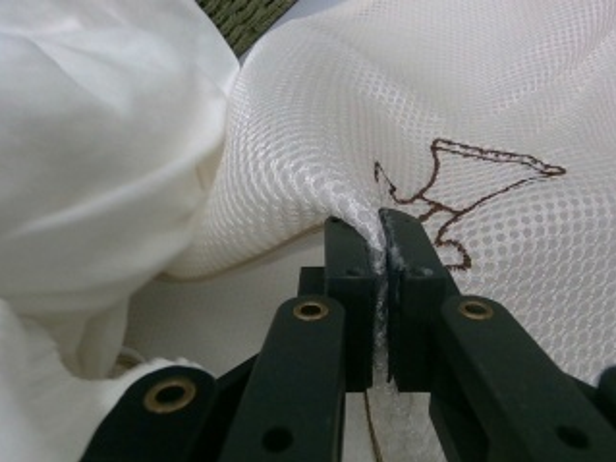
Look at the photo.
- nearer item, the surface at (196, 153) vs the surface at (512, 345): The surface at (512, 345).
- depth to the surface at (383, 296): 9 cm.
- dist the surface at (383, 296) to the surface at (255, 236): 8 cm.
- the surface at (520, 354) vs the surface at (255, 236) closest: The surface at (520, 354).
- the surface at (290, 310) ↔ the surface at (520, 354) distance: 4 cm.
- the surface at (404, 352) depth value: 8 cm.
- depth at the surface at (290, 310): 7 cm.
